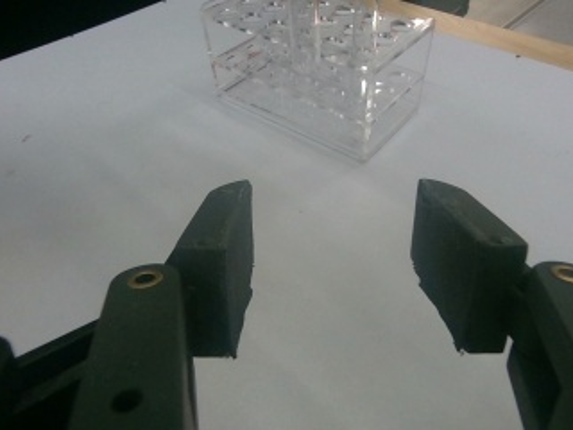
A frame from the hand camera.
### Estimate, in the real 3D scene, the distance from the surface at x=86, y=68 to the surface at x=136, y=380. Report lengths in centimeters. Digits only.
41.5

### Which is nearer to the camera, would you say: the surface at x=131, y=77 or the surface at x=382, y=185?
surface at x=382, y=185

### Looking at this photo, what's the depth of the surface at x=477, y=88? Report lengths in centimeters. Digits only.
33.0

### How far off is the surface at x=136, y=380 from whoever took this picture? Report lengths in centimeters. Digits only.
5.2

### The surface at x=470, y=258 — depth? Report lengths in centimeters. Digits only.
7.6

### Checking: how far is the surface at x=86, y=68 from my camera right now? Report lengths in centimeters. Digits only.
38.9

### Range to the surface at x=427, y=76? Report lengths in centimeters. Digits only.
34.9

